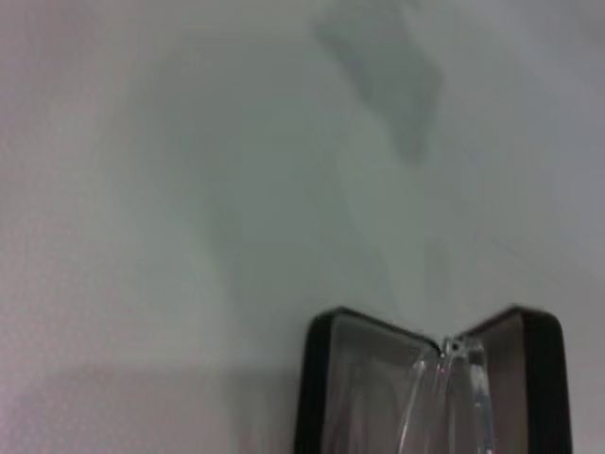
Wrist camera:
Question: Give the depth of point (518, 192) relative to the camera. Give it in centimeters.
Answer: 37.5 cm.

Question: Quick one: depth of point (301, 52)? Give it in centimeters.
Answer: 29.1 cm.

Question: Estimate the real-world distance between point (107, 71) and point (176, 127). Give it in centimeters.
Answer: 3.2 cm.

